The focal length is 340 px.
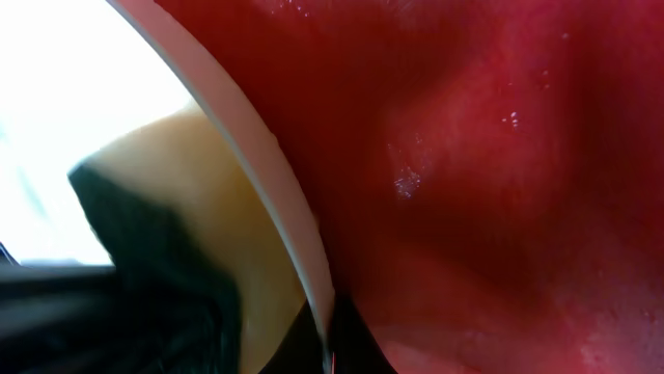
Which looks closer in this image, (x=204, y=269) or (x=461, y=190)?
(x=461, y=190)

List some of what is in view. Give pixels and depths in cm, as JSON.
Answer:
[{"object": "sponge", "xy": [165, 212], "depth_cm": 8.3}]

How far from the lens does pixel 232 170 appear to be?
0.078 metres

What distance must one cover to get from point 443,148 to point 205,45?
0.054m

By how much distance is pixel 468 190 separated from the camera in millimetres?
61

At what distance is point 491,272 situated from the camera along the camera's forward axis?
0.214ft

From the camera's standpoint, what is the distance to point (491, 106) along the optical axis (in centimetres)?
5.3

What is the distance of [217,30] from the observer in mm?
72

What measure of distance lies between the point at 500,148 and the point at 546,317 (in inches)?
1.34

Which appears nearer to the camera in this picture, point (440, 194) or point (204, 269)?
point (440, 194)

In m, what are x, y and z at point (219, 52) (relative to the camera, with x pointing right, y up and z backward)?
(-0.024, 0.029, -0.073)

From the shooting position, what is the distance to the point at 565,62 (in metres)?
0.046

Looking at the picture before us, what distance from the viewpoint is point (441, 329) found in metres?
0.079

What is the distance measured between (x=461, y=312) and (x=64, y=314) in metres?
0.082

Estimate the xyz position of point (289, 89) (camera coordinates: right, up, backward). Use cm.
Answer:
(-0.8, 2.1, -7.3)

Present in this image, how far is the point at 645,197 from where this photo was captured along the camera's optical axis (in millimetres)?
47

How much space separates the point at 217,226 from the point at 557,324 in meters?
0.075

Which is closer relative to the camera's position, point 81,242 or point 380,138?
point 380,138
